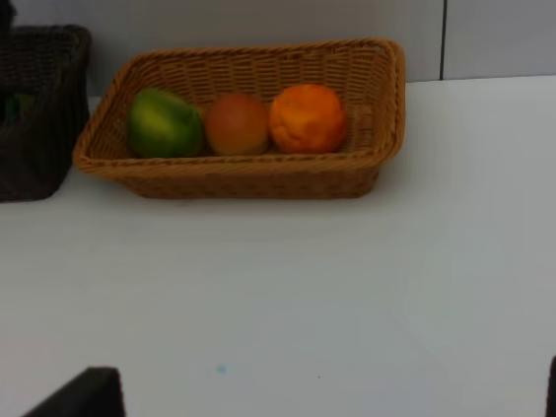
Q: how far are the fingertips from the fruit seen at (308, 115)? 0.442 meters
